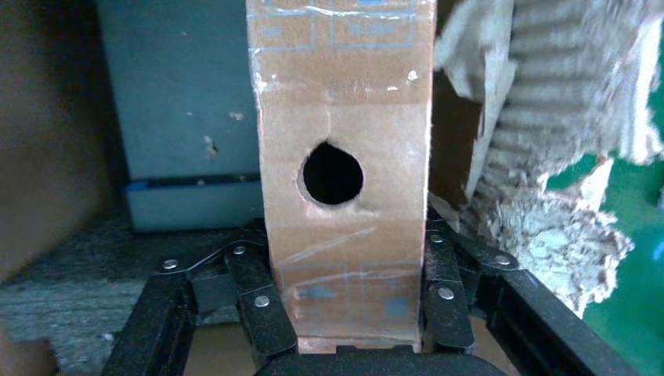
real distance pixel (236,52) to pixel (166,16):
5.2 cm.
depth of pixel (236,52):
24.7 cm.
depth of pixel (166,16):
23.6 cm.
